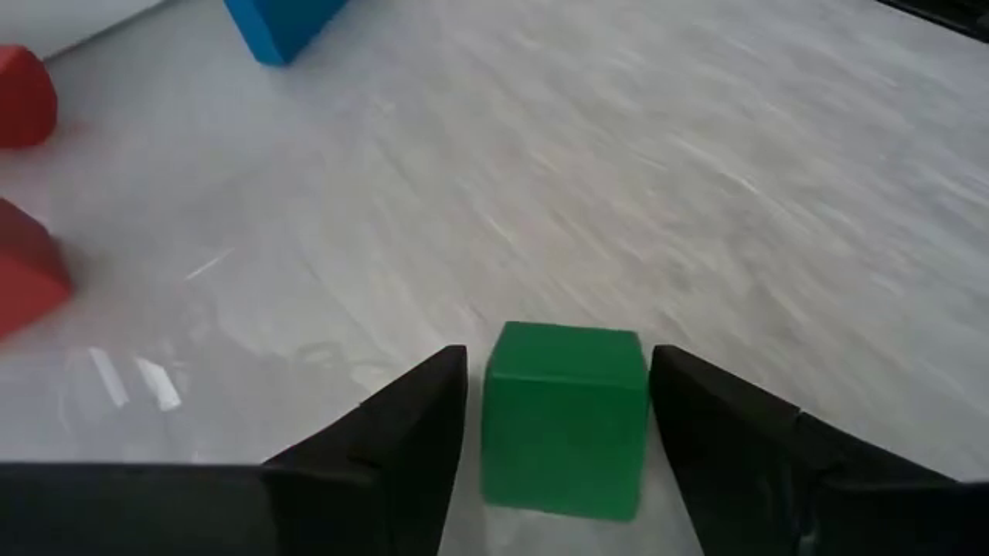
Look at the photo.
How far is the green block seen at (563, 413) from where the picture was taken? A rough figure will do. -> 9 cm
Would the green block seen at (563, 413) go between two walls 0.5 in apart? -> no
